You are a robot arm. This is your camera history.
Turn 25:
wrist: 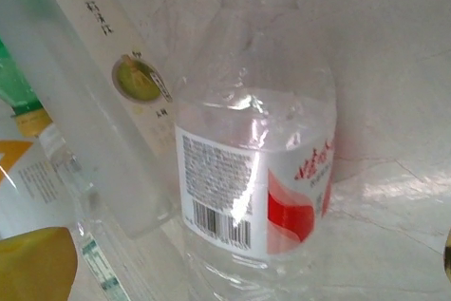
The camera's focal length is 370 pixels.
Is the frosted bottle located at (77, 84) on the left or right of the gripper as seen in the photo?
left
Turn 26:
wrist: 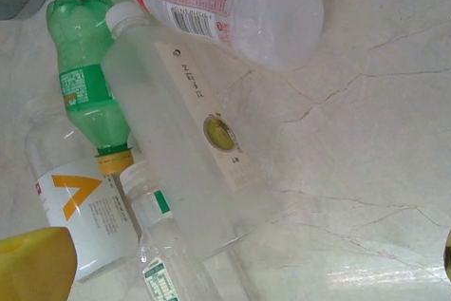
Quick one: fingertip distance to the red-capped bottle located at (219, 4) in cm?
15
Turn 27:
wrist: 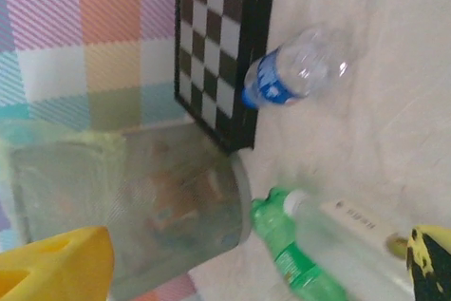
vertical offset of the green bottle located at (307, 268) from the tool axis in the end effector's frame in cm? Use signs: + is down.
+24
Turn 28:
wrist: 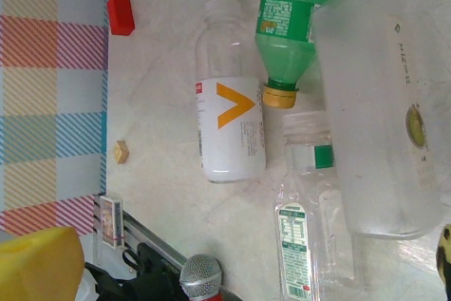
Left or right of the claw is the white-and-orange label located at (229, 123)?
left
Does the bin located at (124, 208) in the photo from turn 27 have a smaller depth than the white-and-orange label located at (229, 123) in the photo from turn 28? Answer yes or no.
No
